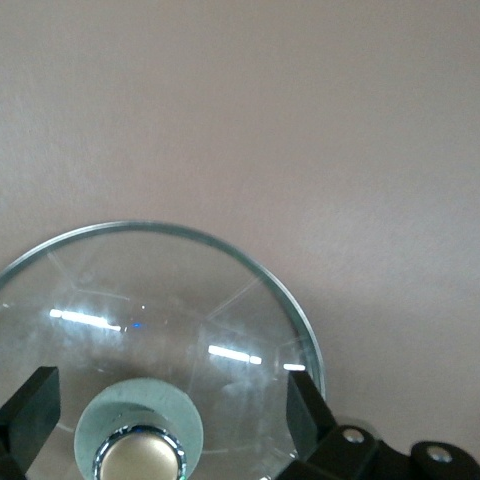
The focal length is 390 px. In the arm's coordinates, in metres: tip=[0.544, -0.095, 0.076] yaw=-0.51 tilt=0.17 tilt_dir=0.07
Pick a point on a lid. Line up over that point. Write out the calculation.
Lid: pixel (158, 304)
Going straight down, the gripper lands at: (164, 342)
Gap right in the picture ≈ -0.003 m
Gap up in the picture ≈ 0.024 m
Picture right, in the arm's axes = (cos(yaw), sin(yaw)) = (cos(-0.51), sin(-0.51)) = (0.873, -0.488)
Picture up, in the arm's axes = (-sin(yaw), cos(yaw)) = (0.488, 0.873)
Move = gap right × picture right + gap up × picture up = -0.003 × (0.873, -0.488) + 0.024 × (0.488, 0.873) = (0.009, 0.022) m
Target = tip + move = (0.544, -0.095) + (0.009, 0.022) = (0.553, -0.073) m
Distance to move = √(0.009² + 0.022²) = 0.024 m
Already lined up (within 0.02 m)? 0.024 ≥ 0.02, so no
